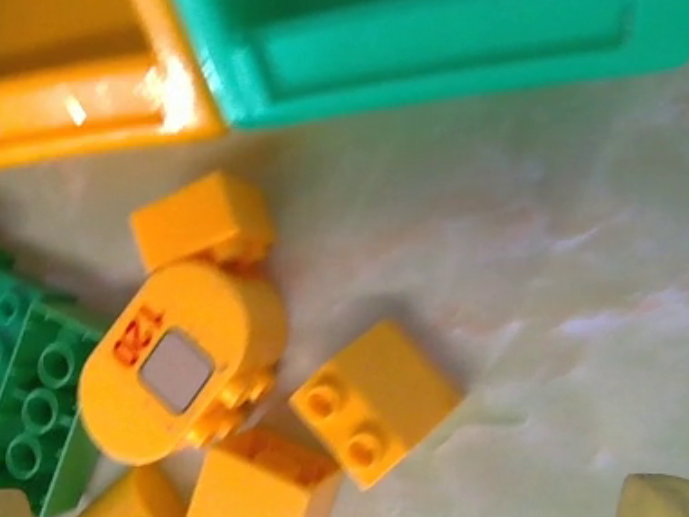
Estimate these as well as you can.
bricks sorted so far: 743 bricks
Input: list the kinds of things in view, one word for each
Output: bricks, bins
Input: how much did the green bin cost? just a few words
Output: can't tell from a photo
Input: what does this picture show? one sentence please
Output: a close-up of orange-yellow and green toy bricks scattered on a pale mottled surface, with the edges of an orange bin and a green bin at the top.
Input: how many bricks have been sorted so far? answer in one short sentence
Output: 743 bricks have been sorted so far.
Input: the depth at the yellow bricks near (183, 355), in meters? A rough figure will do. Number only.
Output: 0.20
